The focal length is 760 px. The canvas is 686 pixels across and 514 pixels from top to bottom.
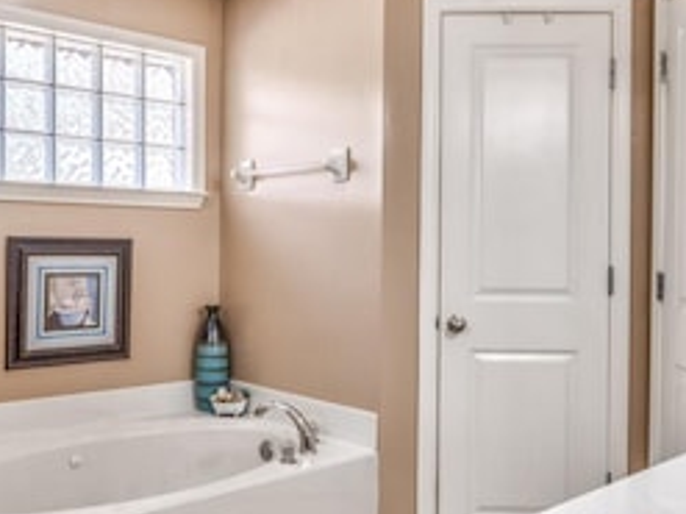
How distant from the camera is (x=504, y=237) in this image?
8.69ft

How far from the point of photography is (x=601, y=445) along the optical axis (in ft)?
8.59

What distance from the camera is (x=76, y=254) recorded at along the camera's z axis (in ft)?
9.60

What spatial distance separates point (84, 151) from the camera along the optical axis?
303cm

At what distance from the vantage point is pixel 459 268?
2667 millimetres

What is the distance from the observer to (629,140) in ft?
8.41

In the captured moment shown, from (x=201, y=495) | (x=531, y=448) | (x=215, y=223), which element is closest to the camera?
(x=201, y=495)

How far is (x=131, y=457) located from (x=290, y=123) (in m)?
1.43

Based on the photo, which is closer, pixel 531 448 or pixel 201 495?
pixel 201 495

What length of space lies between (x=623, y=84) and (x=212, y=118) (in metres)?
1.72

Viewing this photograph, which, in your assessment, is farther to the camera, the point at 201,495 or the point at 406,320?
the point at 406,320

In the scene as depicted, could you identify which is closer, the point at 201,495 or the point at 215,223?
the point at 201,495

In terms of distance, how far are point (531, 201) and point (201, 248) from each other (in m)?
1.46

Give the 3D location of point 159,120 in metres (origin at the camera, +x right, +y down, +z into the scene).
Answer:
(-0.79, -0.59, 3.26)

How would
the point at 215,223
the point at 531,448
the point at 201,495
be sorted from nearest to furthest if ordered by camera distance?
the point at 201,495
the point at 531,448
the point at 215,223

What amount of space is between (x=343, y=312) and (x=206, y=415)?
81 centimetres

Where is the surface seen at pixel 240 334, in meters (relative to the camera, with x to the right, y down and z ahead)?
(-0.45, 0.34, 3.26)

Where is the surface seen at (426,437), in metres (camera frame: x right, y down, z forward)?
(0.29, 0.64, 2.68)

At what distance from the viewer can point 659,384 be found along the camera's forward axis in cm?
247

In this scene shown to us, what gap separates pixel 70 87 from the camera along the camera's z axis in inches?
117

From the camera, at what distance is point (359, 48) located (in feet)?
9.01

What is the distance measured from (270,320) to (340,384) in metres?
0.47

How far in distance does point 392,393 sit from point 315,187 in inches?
32.9
